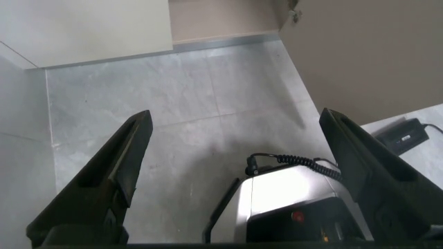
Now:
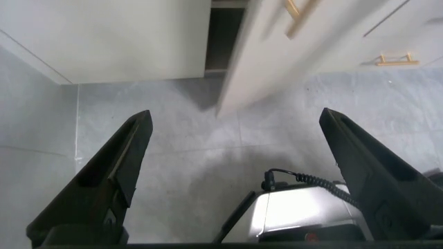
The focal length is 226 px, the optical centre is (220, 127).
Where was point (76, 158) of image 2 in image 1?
[53, 145]
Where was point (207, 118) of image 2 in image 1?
[182, 92]
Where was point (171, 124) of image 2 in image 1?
[147, 102]
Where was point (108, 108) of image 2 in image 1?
[80, 92]
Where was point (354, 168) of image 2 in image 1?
on the gripper
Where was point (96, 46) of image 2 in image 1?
[54, 17]
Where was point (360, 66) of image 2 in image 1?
hidden
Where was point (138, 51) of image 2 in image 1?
[99, 20]
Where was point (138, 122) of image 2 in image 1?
on the gripper
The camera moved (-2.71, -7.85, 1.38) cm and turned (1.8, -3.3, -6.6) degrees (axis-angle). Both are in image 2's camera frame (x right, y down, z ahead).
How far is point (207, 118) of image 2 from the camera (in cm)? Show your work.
Match in image 1: (182, 92)
Lens distortion: small
Without the rotation = (182, 92) rotated by (-1.8, 3.3, 6.6) degrees = (199, 96)
Disparity in y = 96 − 118 = -22 px
Pixels from centre = 96 − 127 = -31 px
Depth = (focal length × move down − pixels from centre × move ahead) / disparity = (226 × (-7.85) − (-31) × 1.38) / (-22) = (-1774.1 − (-42.78)) / (-22) = -1731.32 / (-22) = 78.7 cm
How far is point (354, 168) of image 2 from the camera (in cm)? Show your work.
Match in image 1: it moves with the camera, so can't triangulate
Estimated depth ≈ 9.9 cm
